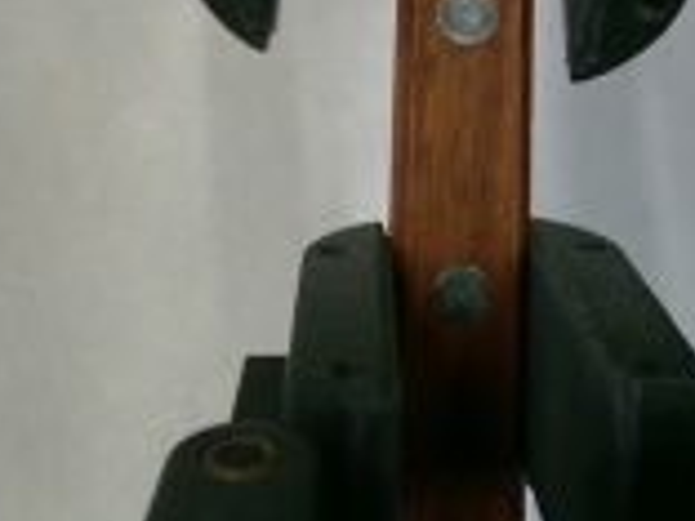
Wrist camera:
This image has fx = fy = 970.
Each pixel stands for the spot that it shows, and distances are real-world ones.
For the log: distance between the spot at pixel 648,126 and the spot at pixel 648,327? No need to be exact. 10 cm
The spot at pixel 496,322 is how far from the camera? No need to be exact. 8 cm
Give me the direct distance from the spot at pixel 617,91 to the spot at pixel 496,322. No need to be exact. 9 cm
